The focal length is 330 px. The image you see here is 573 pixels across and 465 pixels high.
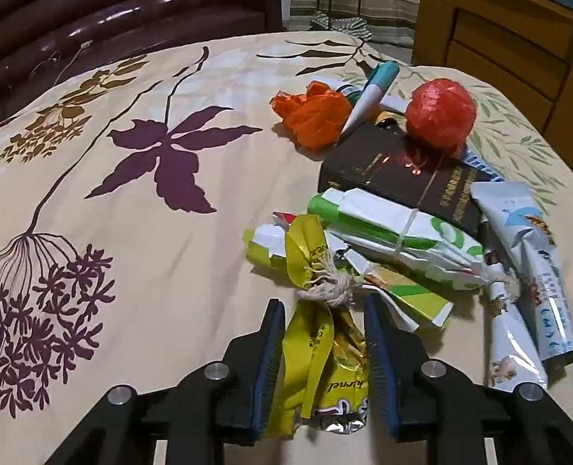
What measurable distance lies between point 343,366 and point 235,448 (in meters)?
0.053

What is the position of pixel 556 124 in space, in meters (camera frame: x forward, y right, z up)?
(0.923, 1.058, 0.433)

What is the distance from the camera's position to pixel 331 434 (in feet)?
0.344

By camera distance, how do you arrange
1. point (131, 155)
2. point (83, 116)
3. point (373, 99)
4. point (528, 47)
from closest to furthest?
point (373, 99)
point (131, 155)
point (83, 116)
point (528, 47)

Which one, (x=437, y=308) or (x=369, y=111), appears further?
(x=369, y=111)

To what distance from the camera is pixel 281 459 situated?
0.327ft

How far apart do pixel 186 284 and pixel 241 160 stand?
0.092 meters

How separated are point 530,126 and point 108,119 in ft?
1.317

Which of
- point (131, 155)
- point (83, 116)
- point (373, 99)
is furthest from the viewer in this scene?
point (83, 116)

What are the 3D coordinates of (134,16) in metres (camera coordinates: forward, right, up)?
(1.463, -0.935, 1.241)

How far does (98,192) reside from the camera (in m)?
0.199

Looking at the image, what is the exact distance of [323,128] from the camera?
0.640 feet

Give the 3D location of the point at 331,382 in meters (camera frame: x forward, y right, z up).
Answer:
(0.110, 0.015, -0.055)

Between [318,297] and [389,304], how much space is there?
0.105 feet

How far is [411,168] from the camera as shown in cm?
16.5

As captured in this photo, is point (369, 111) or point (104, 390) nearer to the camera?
point (104, 390)

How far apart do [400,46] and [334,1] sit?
566 mm

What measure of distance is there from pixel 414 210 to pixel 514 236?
1.95 inches

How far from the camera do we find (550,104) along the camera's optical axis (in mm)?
915

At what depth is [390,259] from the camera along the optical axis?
0.452ft

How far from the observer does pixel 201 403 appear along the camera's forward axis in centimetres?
6.7

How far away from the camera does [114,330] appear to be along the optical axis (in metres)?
0.136

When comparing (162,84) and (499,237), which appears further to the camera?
(162,84)
